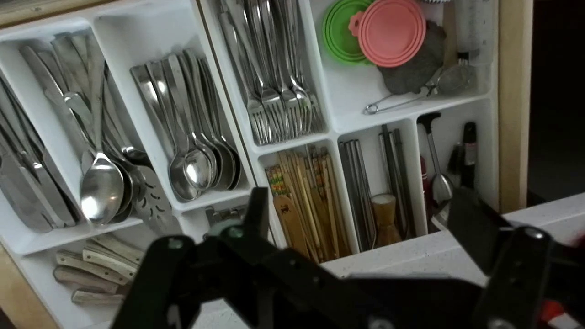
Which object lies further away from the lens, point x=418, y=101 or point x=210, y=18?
Farther: point x=418, y=101

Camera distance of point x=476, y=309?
I'd estimate 7.5 cm.

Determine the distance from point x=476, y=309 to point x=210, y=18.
Roughly 41.2 cm.

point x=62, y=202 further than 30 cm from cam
yes

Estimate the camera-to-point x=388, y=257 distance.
Maybe 43.1 cm.

